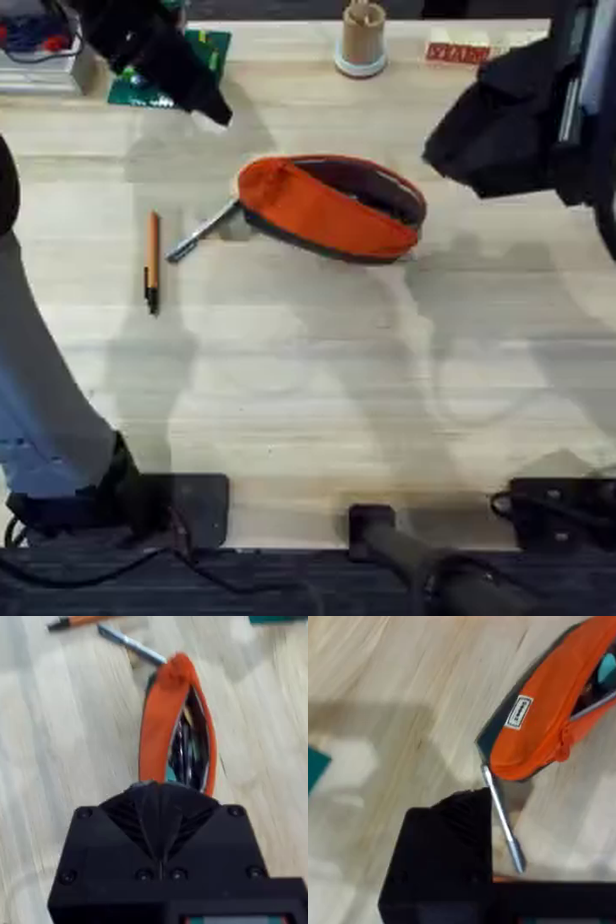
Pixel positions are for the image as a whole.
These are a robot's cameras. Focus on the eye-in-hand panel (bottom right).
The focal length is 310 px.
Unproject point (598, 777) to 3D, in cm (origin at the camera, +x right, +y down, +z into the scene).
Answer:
(18.3, 1.0, 40.2)

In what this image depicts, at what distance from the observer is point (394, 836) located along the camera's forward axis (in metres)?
0.346

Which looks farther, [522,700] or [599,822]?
[599,822]

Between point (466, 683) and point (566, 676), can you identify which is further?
point (466, 683)

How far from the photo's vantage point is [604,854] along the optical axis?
41.2 cm

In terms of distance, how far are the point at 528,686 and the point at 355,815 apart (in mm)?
224

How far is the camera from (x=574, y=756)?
392 mm

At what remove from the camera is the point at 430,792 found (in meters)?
0.352

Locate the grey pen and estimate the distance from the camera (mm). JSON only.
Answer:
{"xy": [502, 817], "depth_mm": 365}

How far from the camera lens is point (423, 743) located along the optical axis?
34.7 cm

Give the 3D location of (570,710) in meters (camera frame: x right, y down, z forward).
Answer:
(0.100, -0.055, 0.280)

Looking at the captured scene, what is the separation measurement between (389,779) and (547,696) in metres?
0.185

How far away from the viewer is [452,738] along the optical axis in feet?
1.163

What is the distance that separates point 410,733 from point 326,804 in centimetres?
11.0

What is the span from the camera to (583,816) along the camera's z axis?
400 mm

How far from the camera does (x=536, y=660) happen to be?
0.373 meters

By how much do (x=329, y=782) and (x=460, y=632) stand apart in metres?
0.213

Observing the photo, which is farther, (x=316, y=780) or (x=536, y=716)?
(x=316, y=780)
